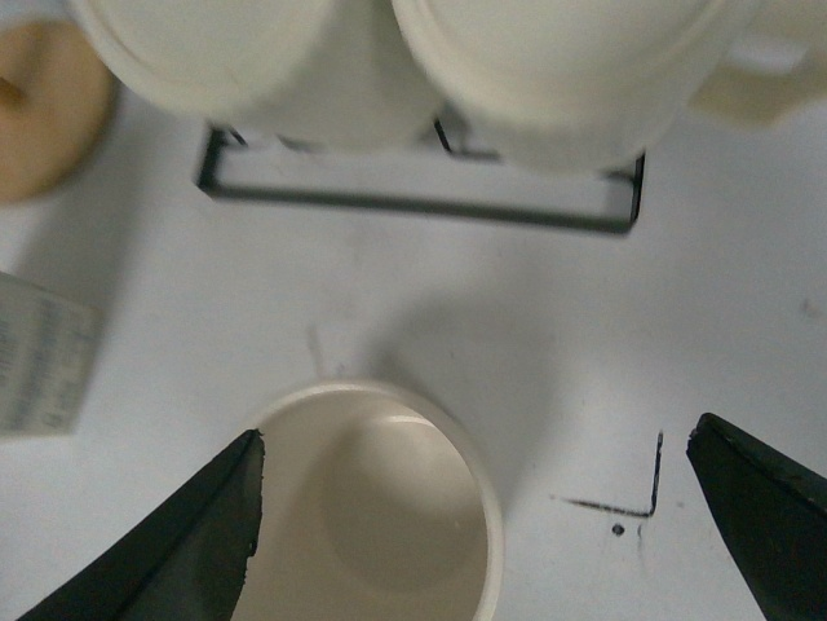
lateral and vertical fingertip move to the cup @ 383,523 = left: 2.2 cm; down: 12.5 cm
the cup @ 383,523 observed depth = 22.9 cm
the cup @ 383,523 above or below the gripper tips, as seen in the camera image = below
